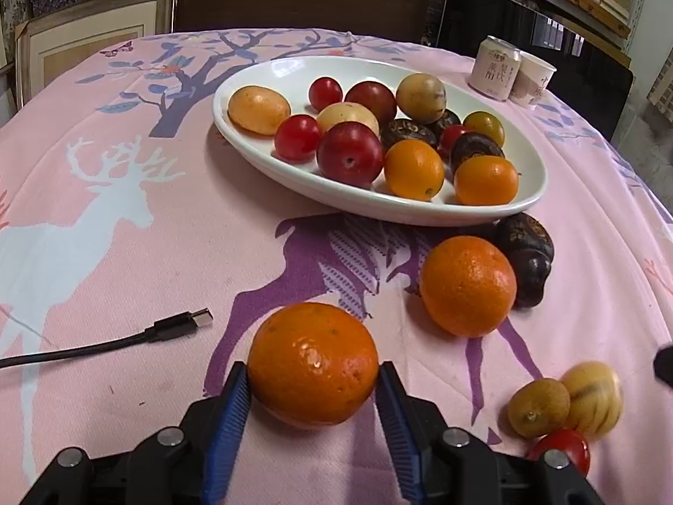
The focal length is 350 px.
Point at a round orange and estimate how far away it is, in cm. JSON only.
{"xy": [312, 358], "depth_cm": 9.9}
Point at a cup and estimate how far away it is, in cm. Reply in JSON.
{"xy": [535, 73], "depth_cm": 36.3}
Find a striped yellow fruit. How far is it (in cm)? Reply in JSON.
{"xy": [594, 387], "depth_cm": 11.2}
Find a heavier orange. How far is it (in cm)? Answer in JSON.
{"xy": [485, 180], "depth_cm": 17.5}
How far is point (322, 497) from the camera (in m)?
0.108
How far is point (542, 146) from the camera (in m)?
0.326
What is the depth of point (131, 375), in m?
0.127
